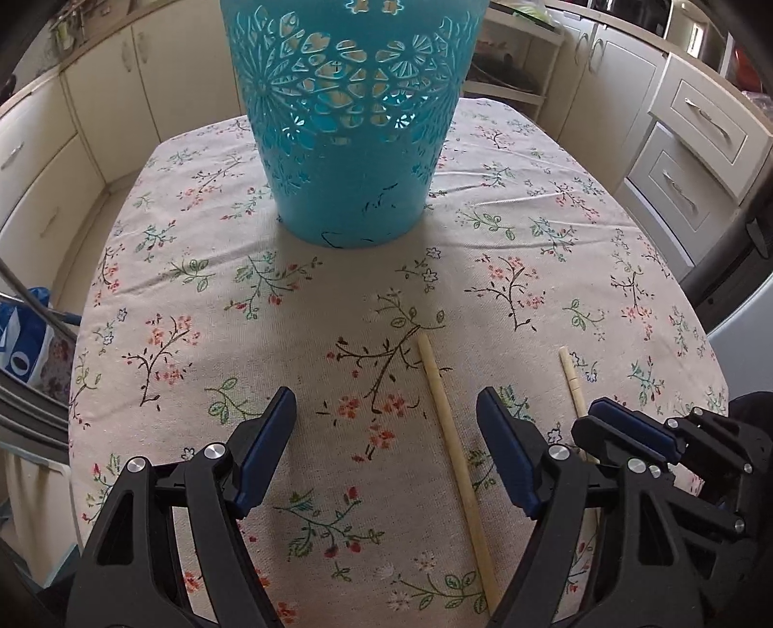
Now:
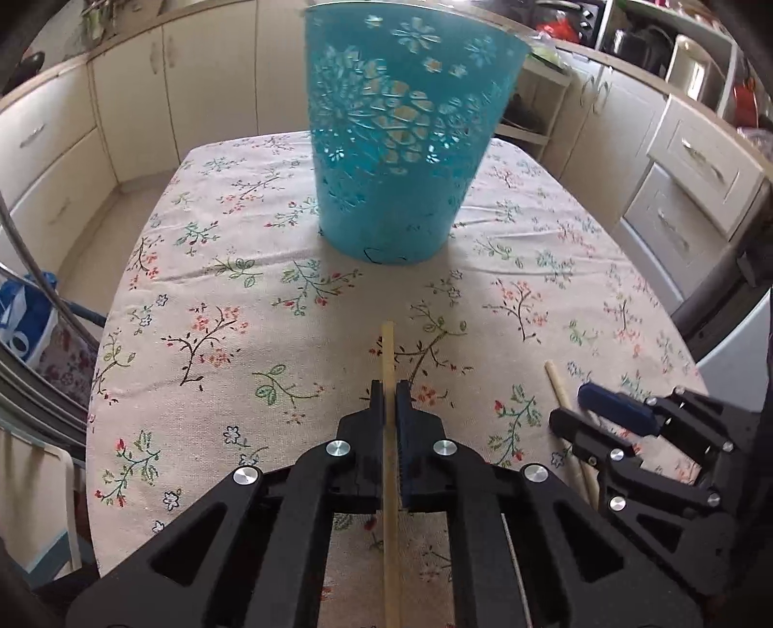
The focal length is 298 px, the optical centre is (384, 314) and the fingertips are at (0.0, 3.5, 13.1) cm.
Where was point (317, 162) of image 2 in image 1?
[257, 143]
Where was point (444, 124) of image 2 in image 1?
[386, 76]
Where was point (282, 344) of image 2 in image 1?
[233, 354]
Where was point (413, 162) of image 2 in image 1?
[355, 128]
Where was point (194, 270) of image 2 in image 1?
[151, 278]
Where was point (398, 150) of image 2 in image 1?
[335, 116]
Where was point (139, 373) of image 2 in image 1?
[105, 395]
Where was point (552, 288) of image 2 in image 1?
[550, 262]
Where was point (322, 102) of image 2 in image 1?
[245, 76]
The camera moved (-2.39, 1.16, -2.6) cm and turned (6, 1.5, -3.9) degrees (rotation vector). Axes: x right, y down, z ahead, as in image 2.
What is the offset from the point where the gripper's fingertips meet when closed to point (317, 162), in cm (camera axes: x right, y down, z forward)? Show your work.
In image 1: (257, 143)
Lens distortion: too large to triangulate
Depth ≈ 16.2 cm
Right of the camera ≈ -4.1 cm
Down from the camera ≈ -9.3 cm
Offset = (right, down, depth) - fingertips = (-4.1, -9.3, 16.2) - (0.0, 3.5, 13.1) = (-4.1, -12.8, 3.1) cm
Would closing now pinch that exact spot? no
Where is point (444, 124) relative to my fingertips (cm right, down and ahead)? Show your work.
In image 1: (386, 76)
Lens distortion: too large to triangulate
Depth ≈ 11.9 cm
Right of the camera ≈ 2.8 cm
Down from the camera ≈ -9.0 cm
Offset = (right, down, depth) - fingertips = (2.8, -9.0, 11.9) - (0.0, 3.5, 13.1) = (2.8, -12.5, -1.2) cm
Would closing now pinch that exact spot? no
